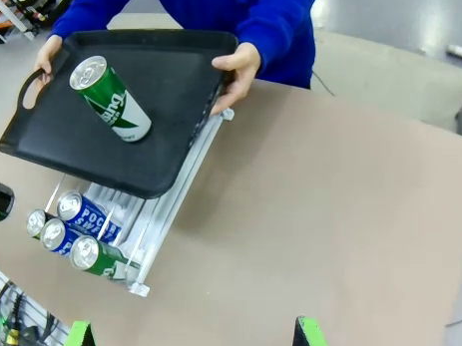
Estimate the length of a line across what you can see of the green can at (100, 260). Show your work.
Actual span ≈ 4.8 cm
Edge pixels: (96, 275), (106, 244)
Span in pixels = √((106 - 96)² + (275 - 244)²) = 33 px
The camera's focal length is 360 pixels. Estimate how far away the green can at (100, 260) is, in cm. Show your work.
Depth = focal length · actual span / span in pixels = 360 · 4.8 / 33 = 52.4 cm
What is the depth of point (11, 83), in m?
2.52
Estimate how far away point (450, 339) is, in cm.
114.3
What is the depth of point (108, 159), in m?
0.53
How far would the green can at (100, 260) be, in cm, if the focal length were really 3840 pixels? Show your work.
Depth = focal length · actual span / span in pixels = 3840 · 4.8 / 33 = 558.5 cm
